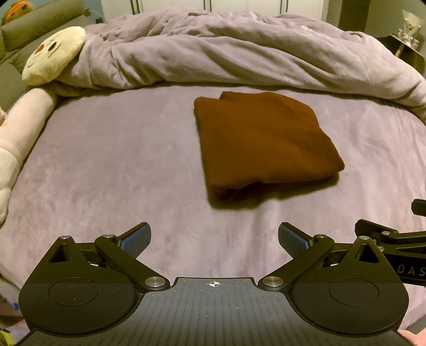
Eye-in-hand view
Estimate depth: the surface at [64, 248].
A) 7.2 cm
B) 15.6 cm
A
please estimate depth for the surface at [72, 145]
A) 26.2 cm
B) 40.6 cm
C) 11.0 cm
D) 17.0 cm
B
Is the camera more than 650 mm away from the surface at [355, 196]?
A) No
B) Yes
A
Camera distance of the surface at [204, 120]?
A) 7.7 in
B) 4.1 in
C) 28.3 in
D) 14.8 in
D
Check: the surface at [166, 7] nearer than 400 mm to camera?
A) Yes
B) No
B
